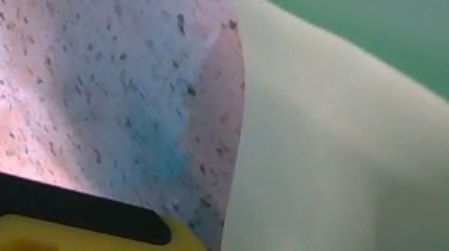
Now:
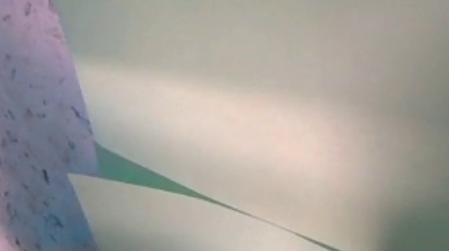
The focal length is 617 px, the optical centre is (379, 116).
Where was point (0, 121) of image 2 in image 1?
out of view
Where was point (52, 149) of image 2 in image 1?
out of view
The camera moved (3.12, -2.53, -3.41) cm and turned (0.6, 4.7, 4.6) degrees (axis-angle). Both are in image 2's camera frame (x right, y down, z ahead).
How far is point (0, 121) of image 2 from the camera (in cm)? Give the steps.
Match in image 1: out of view, so can't triangulate
Depth by eye ≈ 14.1 cm
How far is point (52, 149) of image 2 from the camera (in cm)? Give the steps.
Match in image 1: out of view, so can't triangulate
Depth by eye ≈ 13.2 cm
